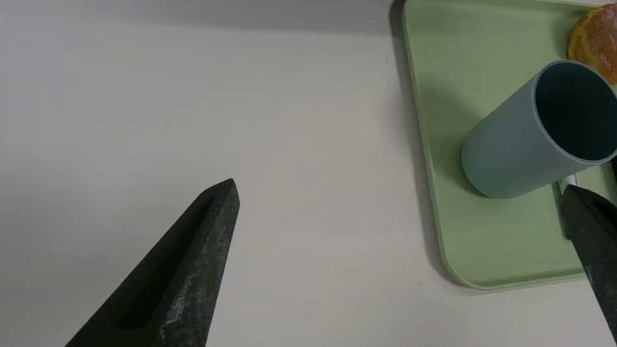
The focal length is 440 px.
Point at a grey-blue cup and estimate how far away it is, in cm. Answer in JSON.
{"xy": [537, 137], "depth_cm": 26.6}
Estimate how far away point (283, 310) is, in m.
0.293
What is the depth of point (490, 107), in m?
0.385
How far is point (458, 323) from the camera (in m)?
0.326
